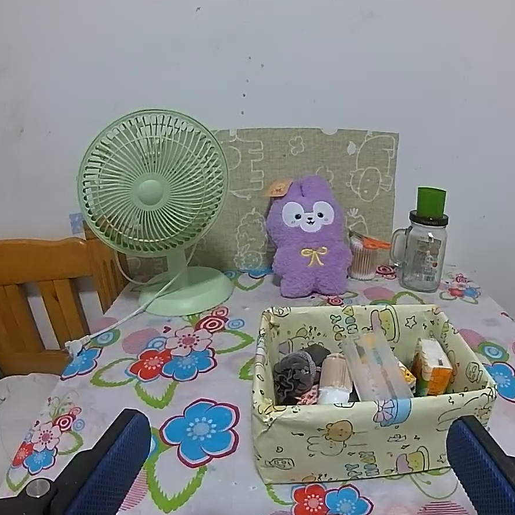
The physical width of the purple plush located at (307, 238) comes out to 12.8 cm.
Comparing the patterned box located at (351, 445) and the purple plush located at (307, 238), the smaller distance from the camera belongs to the patterned box.
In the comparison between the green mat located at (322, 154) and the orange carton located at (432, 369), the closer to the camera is the orange carton.
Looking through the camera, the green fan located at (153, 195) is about 42.4 cm away.
